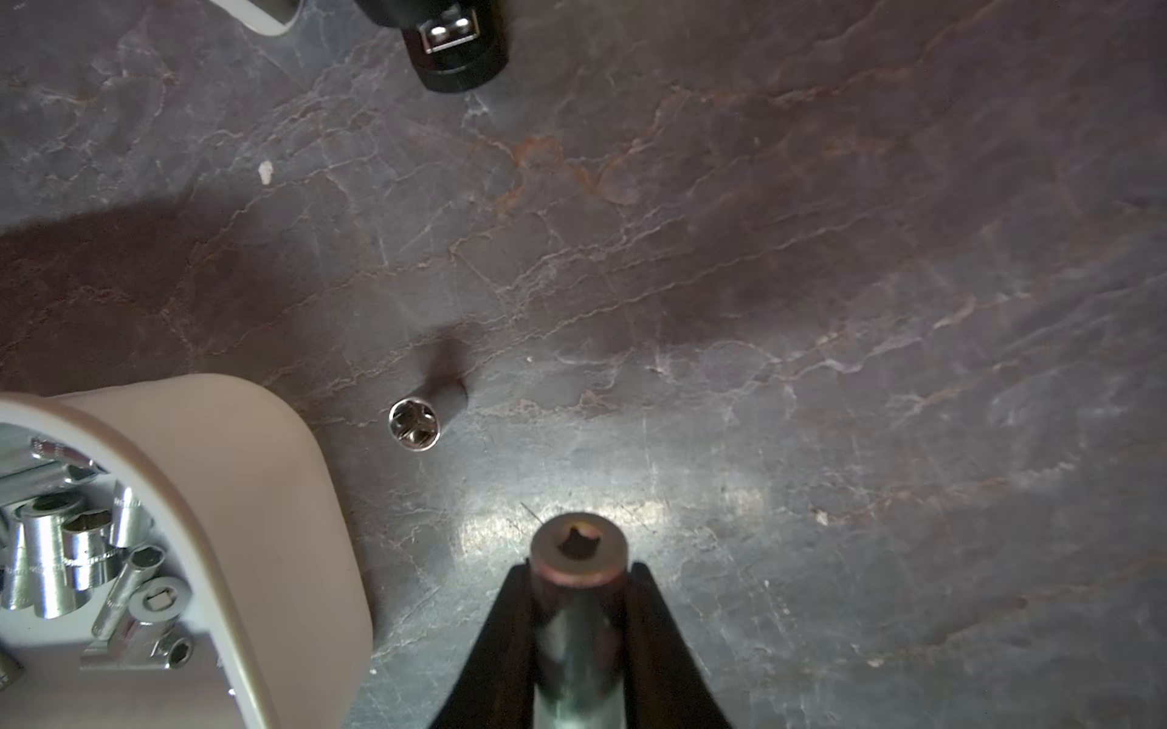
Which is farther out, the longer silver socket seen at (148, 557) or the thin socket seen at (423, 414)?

longer silver socket

